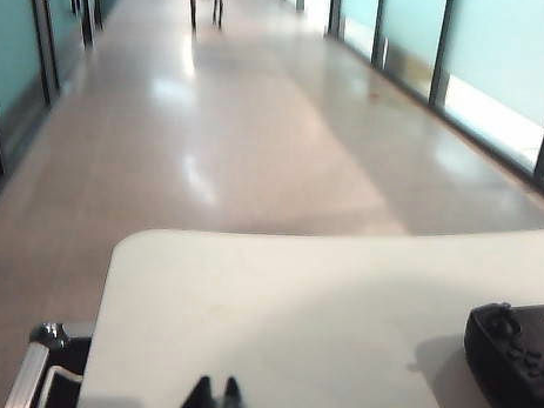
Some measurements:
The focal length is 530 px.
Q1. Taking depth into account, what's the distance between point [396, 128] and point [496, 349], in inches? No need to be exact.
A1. 104 inches

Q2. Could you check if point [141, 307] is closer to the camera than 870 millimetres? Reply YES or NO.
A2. YES

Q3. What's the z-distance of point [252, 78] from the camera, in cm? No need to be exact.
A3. 368 centimetres

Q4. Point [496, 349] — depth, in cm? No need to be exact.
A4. 44 centimetres

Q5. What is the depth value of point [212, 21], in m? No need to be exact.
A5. 5.23 metres

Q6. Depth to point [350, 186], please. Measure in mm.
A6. 2298 millimetres

